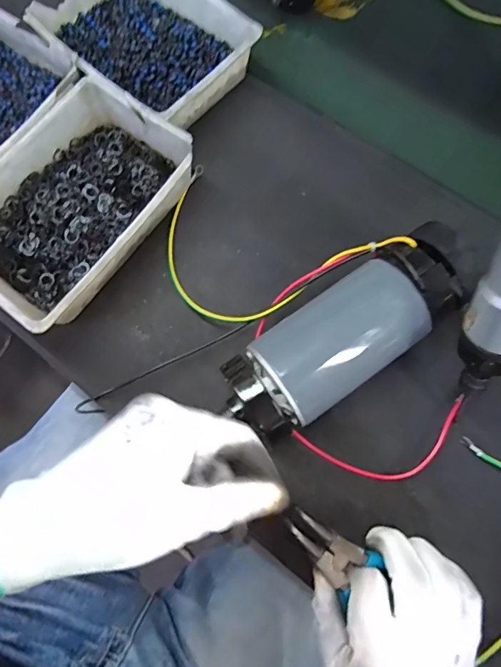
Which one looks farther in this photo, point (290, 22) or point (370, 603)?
point (290, 22)

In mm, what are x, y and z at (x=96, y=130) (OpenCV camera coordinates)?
(-152, -201, 439)

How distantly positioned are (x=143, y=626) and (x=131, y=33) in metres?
0.616

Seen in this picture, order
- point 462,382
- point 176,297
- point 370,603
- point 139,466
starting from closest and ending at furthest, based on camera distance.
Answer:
point 139,466 → point 370,603 → point 462,382 → point 176,297

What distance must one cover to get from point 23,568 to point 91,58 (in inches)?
18.47

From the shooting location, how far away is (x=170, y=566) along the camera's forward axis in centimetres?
57.1

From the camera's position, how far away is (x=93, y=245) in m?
0.406

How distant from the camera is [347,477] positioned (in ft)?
1.200

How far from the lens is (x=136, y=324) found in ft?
1.316

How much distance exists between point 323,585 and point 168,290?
25.4cm

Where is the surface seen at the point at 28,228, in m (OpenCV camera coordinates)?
(-0.197, -0.095, 0.402)

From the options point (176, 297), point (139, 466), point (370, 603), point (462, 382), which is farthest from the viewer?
point (176, 297)

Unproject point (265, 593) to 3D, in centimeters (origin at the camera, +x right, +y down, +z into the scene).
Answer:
(1.5, 25.3, 46.9)

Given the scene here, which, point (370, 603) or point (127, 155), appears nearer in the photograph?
point (370, 603)

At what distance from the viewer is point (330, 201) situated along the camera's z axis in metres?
0.425

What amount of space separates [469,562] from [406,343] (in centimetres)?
16.3

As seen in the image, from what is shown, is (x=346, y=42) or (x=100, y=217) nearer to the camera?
(x=100, y=217)

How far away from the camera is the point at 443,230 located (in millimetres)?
345

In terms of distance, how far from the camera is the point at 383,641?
275mm

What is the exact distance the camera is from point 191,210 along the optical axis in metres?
0.422

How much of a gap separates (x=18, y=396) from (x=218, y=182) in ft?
2.801

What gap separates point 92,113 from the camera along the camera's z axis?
16.78 inches

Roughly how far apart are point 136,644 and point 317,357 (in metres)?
0.347
